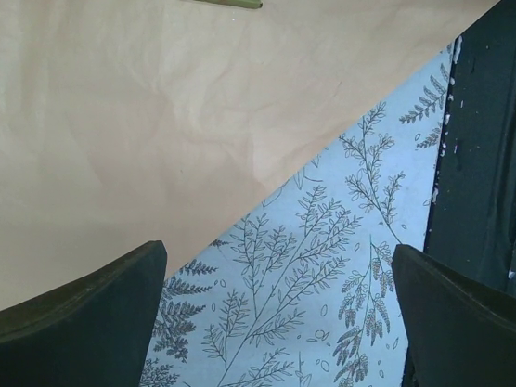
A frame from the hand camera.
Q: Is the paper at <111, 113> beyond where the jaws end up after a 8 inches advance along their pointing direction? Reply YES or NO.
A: NO
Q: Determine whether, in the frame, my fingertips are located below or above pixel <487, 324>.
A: above
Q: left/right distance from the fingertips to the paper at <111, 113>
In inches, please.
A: 3.9 inches left
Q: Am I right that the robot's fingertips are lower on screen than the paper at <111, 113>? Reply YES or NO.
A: YES
